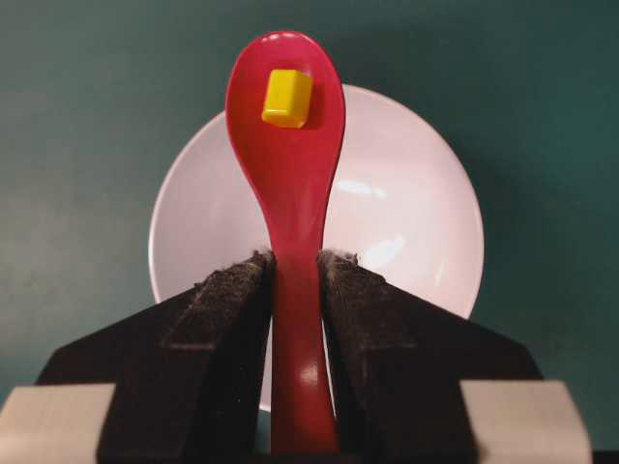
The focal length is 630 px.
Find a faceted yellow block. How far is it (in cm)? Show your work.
Position in the image: (286, 98)
Endpoints: (266, 95), (309, 101)
Size in pixels = sqrt((309 - 266)^2 + (101 - 95)^2) = 43 px
Actual size ≈ 1.2 cm
Distance from the camera = focal length * actual size / size in pixels = 630 * 1.2 / 43 = 17.6 cm
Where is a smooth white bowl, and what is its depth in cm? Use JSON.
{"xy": [406, 214], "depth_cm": 32.1}
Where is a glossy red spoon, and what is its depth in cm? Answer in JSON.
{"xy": [289, 164], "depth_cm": 17.1}
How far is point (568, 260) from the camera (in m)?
0.330
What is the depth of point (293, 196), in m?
0.169
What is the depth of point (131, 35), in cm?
37.8
